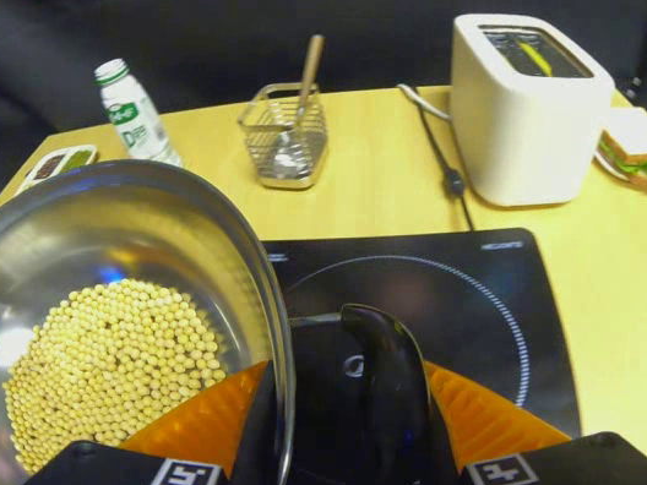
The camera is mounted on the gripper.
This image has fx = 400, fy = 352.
What distance is point (281,363) from the camera at? (in millimetres) Number only.
121
depth of point (178,131) relative to point (614,189), how much more
(in millimetres) Number only.
240
Tell me whether point (93,304) is closer to the camera than point (232,467).
no
What's the straight distance from point (235,332) over to point (93,304)? (in millimetres) Number only.
111
How far is point (235,332) from where the picture was taken? (in millimetres) Number only.
201
How far does the camera sit from point (499,377)? (in millimetres) Number only.
246
If I drew a straight line from point (232,467) to point (178,131), how long would it be? (in millimetres) Number only.
649
